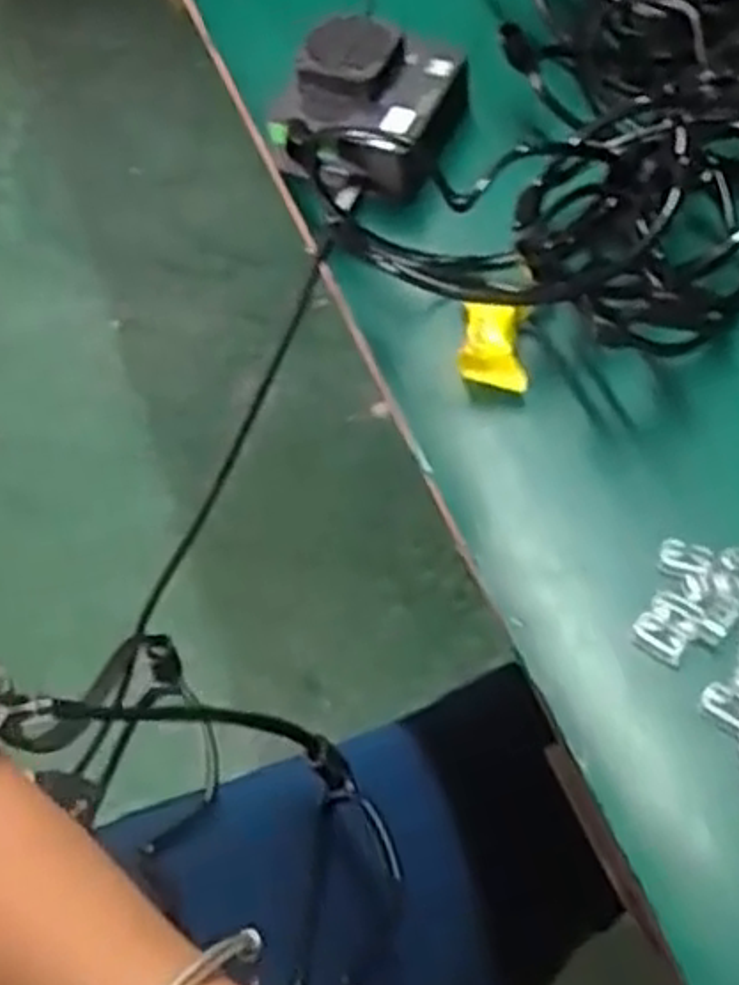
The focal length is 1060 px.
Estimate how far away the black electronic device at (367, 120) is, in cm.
48.6
